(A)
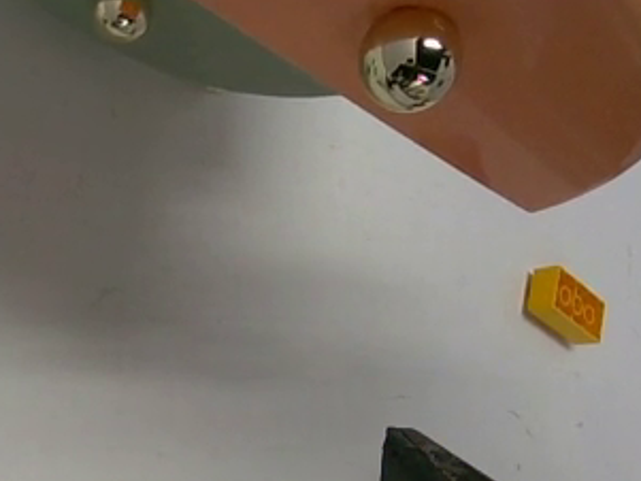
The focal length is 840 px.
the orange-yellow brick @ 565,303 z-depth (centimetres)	60
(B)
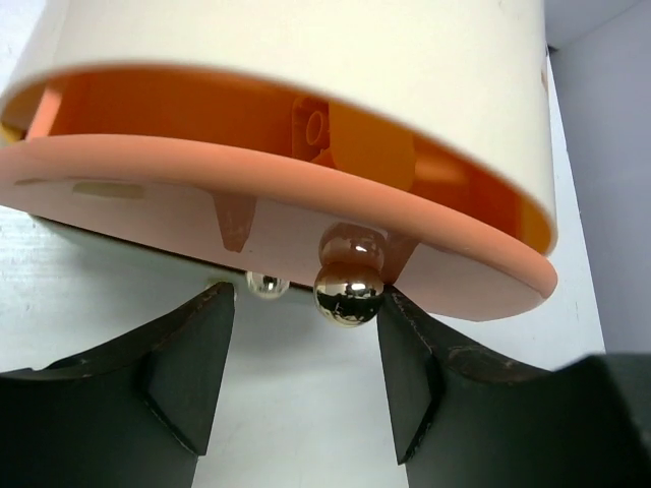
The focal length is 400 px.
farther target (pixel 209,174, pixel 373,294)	pixel 373,294
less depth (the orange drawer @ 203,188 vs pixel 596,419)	pixel 596,419
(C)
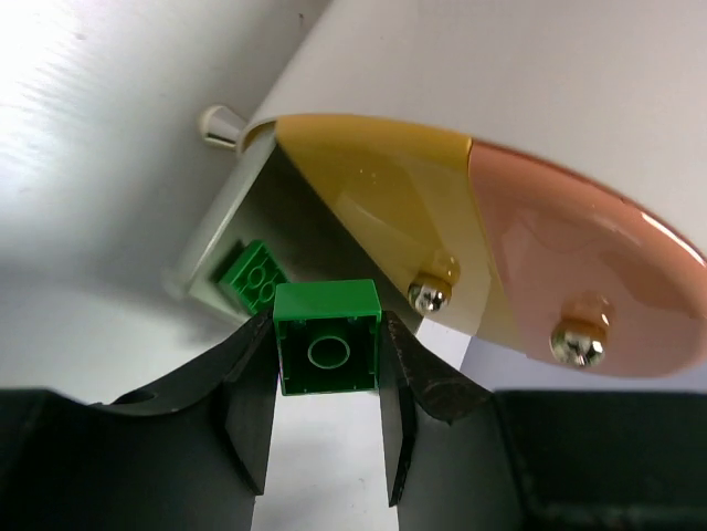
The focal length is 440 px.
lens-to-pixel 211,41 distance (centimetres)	24
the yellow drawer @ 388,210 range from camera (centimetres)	18
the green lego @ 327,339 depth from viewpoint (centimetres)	13
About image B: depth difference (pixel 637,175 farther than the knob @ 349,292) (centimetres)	46
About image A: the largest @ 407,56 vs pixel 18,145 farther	pixel 18,145
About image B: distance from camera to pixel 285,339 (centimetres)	34
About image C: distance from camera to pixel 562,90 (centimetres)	12
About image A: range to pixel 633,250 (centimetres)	72
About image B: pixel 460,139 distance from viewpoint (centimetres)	11
